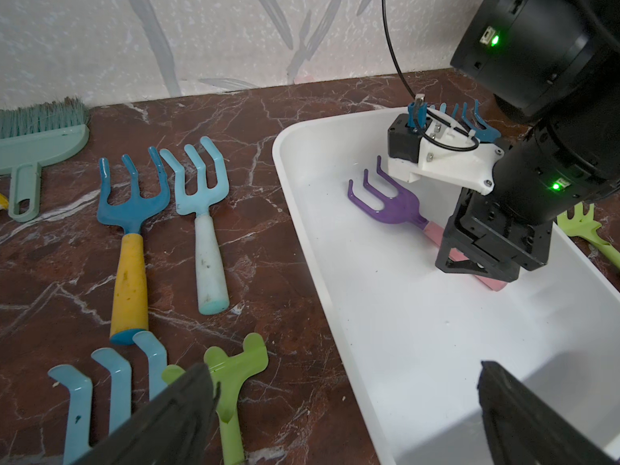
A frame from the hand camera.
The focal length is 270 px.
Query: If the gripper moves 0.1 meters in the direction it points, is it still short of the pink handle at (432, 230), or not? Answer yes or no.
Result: yes
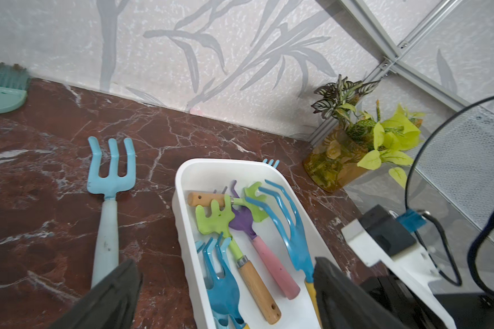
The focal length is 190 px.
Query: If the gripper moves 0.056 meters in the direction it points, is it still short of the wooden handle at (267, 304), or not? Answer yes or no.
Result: yes
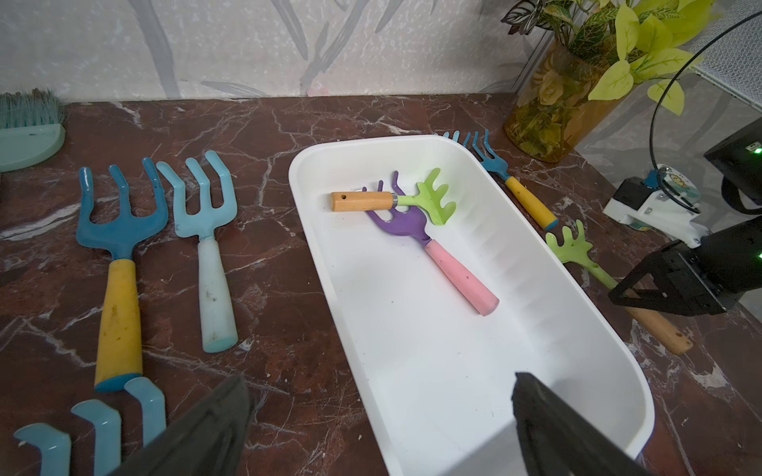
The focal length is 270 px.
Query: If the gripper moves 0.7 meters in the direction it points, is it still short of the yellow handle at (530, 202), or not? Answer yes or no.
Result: no
